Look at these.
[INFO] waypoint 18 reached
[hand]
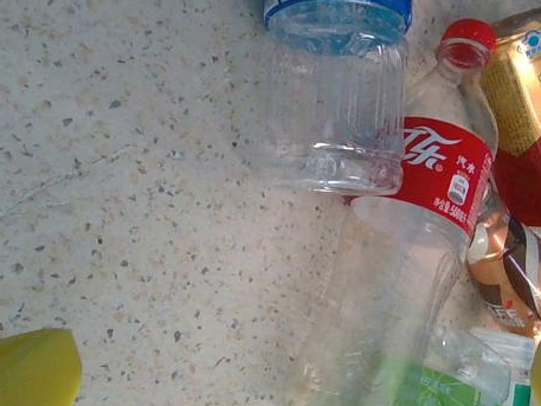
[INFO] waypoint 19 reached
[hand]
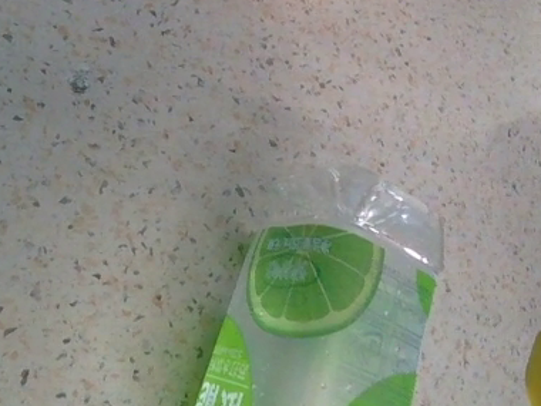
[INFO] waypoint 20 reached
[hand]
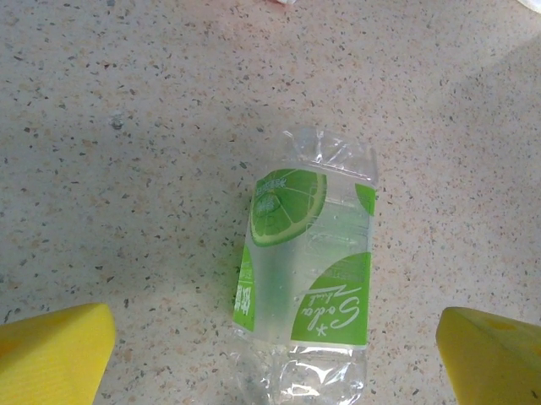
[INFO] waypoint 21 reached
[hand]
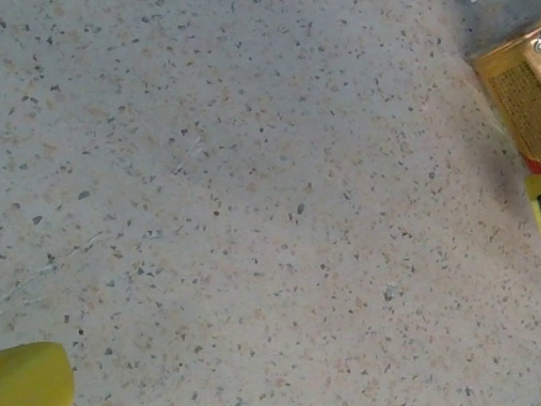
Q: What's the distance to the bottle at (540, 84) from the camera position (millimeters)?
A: 240 mm.
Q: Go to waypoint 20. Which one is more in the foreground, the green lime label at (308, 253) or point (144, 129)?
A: Closer: the green lime label at (308, 253)
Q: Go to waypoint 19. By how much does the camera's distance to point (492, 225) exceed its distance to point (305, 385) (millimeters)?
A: It's 152 mm farther away.
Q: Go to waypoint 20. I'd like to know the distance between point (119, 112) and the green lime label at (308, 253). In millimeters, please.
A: Around 125 mm, point to point.
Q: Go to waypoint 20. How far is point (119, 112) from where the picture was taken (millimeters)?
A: Point (119, 112) sits about 175 mm away.
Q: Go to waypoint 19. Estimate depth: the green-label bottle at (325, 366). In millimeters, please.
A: That's 160 mm.
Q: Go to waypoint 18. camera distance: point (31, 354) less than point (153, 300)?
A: yes
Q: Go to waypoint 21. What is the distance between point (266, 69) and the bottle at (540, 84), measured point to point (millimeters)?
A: That's roughly 144 mm.
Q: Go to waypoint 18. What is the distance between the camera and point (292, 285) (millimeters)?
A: Point (292, 285) sits about 230 mm away.
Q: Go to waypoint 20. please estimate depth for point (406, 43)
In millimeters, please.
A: That's 267 mm.
